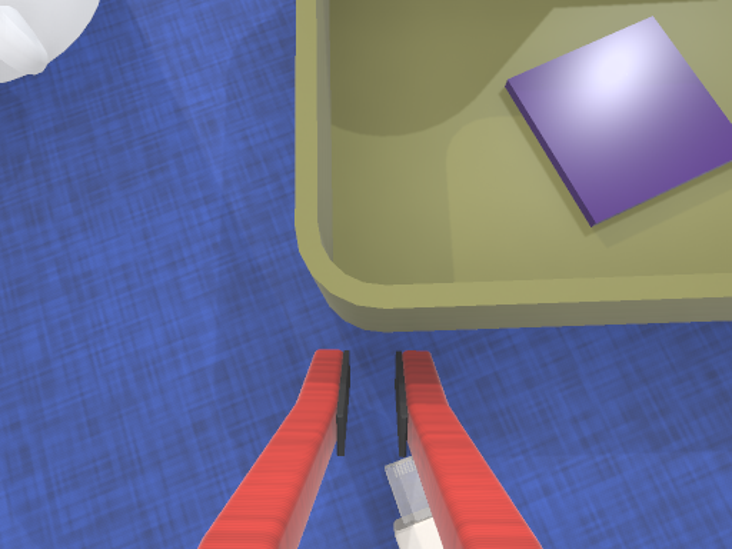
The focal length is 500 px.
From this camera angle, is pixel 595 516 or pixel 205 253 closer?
pixel 595 516

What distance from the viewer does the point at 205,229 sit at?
0.167 metres

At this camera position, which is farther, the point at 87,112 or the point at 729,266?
the point at 87,112

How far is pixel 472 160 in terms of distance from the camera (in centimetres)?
16.6

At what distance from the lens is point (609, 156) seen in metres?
0.161

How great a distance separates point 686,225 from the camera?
15.9 centimetres

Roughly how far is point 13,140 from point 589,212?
7.77 inches

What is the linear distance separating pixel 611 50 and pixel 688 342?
0.326ft

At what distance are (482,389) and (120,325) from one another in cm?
11.5

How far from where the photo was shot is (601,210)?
157 millimetres

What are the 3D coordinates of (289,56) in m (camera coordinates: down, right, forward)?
(-0.079, -0.028, 0.182)

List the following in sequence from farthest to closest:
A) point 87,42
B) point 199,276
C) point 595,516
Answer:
point 87,42, point 199,276, point 595,516

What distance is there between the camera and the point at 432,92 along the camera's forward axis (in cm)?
17.3

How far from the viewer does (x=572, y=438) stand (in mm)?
147

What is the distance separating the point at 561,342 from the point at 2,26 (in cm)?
17.8

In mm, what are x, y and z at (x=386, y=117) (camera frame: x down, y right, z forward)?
(-54, 7, 171)

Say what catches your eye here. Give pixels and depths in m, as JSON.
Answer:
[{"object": "tray", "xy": [485, 172], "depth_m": 0.165}, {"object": "tile", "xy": [622, 120], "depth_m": 0.164}]

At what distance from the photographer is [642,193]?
0.517 feet
